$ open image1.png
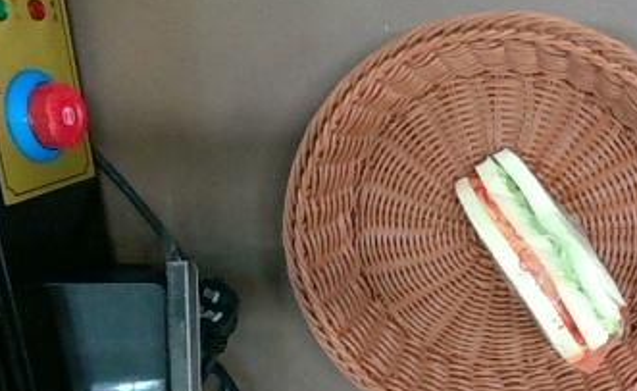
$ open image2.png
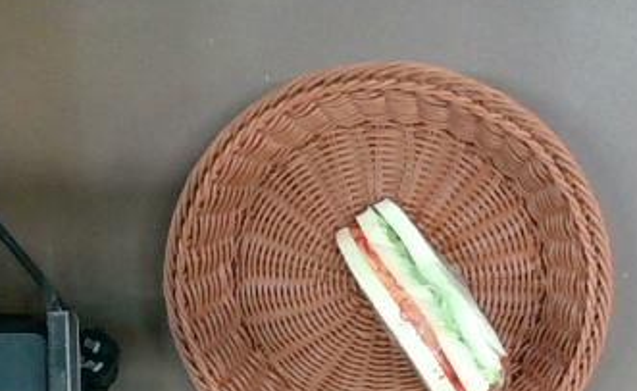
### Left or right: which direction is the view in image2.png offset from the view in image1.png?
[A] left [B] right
B

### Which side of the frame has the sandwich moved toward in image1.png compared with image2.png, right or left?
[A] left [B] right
B

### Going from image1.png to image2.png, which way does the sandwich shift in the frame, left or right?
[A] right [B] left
B

